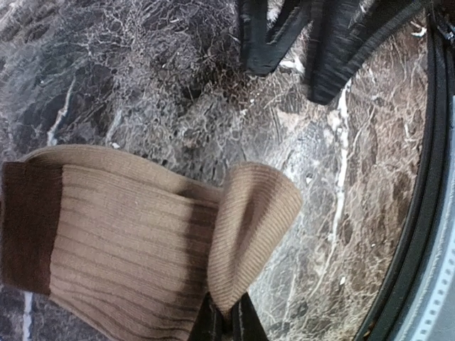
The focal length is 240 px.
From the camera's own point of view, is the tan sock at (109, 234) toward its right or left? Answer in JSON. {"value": "left"}
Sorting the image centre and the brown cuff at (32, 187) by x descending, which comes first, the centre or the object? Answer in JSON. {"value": "the centre"}
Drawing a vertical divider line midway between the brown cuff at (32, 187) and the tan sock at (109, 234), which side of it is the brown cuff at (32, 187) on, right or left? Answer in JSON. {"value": "left"}
